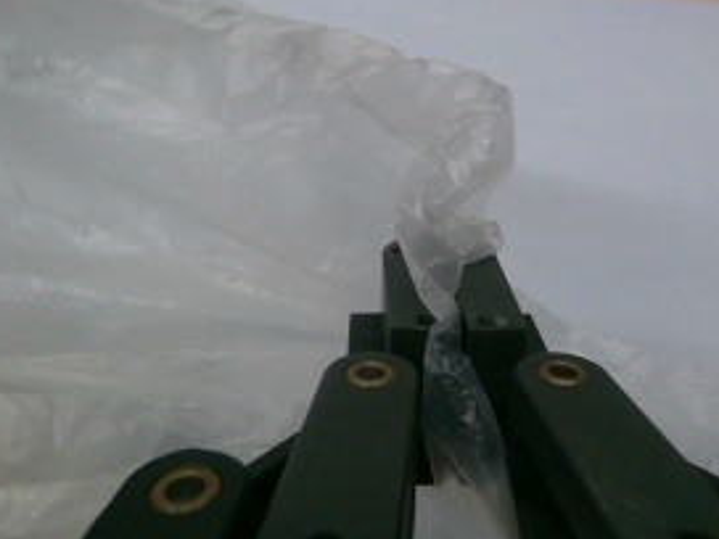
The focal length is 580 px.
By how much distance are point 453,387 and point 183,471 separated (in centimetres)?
3.9

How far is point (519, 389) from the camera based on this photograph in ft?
0.24

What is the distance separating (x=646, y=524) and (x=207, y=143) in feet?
0.62

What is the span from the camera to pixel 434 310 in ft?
0.30

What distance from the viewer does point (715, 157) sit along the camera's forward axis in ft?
0.59

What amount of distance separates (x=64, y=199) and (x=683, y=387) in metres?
0.20

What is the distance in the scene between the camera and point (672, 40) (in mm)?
215

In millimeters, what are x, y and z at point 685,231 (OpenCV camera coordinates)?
(99, -12, 166)

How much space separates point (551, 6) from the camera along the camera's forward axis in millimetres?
236

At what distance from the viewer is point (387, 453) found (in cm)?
6.1

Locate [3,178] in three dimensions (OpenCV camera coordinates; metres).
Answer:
(-0.127, -0.033, 0.214)

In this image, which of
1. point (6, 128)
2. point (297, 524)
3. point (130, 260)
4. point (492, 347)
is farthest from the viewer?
point (6, 128)

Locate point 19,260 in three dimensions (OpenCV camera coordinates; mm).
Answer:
(-108, -3, 191)

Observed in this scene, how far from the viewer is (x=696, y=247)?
0.533 feet

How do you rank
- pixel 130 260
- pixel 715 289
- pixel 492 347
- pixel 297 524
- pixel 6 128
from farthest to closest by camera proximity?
pixel 6 128, pixel 130 260, pixel 715 289, pixel 492 347, pixel 297 524

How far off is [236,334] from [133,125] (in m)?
0.10

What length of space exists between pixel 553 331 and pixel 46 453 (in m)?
0.13

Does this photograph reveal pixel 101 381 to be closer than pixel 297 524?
No

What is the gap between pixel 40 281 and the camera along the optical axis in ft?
0.61

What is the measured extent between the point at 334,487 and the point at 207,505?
0.01 m

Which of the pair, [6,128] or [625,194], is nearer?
[625,194]

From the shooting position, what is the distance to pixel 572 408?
6.6 centimetres
